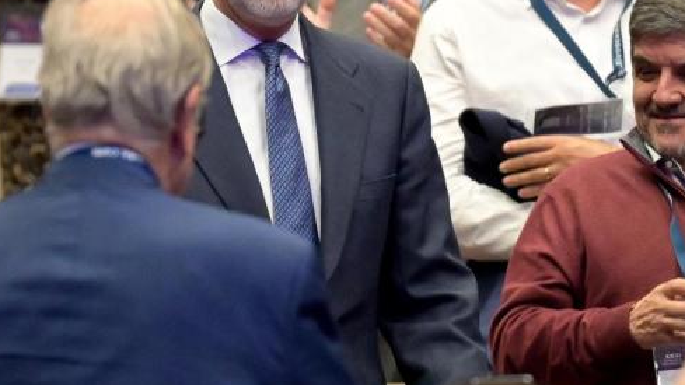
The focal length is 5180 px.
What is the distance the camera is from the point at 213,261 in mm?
6964

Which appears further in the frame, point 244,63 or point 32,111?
point 32,111

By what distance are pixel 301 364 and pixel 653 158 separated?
313cm

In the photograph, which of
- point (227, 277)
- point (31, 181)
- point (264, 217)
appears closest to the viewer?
point (227, 277)

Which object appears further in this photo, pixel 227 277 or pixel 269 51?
pixel 269 51

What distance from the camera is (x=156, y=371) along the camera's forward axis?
22.5ft

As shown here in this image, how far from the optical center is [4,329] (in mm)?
6933

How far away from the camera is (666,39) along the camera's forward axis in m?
10.2

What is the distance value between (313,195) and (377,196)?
0.43 ft

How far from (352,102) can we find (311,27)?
1.07ft

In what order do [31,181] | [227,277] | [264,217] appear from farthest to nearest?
[31,181] > [264,217] > [227,277]

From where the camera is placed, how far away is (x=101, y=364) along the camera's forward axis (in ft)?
22.5

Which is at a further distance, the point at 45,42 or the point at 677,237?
the point at 677,237

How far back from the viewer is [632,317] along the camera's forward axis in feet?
31.3

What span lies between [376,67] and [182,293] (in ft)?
10.2

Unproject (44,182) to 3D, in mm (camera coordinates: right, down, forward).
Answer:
(-415, -14, 7186)

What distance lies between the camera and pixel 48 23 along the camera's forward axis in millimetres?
7441

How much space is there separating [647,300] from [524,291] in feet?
2.05

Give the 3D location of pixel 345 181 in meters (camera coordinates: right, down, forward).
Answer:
(0.01, -0.02, 9.72)

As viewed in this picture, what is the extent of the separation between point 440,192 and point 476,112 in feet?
4.54

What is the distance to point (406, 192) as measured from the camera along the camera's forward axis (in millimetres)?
9871

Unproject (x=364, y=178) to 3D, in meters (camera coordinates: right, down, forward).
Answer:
(0.04, -0.03, 9.75)

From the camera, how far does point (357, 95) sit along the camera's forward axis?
32.5ft
